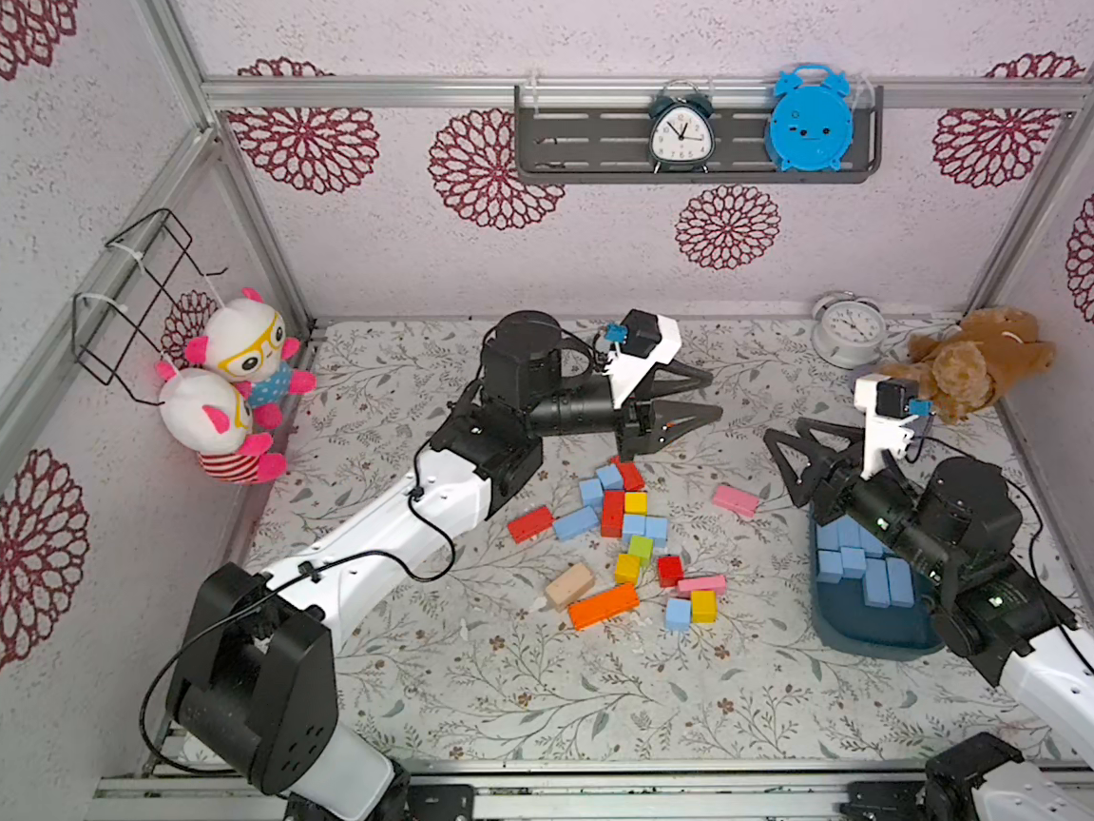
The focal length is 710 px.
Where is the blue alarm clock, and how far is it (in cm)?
(810, 128), 91.7 cm
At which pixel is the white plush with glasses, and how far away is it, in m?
(246, 340), 0.954 m
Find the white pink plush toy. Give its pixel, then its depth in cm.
(204, 412), 84.2 cm
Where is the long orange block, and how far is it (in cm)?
(598, 609), 90.7 cm
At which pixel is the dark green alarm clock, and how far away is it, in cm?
(681, 135), 92.0 cm
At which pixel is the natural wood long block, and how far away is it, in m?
(570, 586), 0.906 m
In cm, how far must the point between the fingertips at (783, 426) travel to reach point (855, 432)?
7.1
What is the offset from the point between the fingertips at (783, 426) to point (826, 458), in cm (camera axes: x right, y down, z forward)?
1.7, 2.4, -8.7
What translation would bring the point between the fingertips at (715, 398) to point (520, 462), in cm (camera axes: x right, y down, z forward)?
-18.0, 5.4, -8.6
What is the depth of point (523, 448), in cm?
61.3
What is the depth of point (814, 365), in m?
1.183
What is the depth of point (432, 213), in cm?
111.5
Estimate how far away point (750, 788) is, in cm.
79.1
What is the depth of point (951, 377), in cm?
97.1
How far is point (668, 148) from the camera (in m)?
0.922
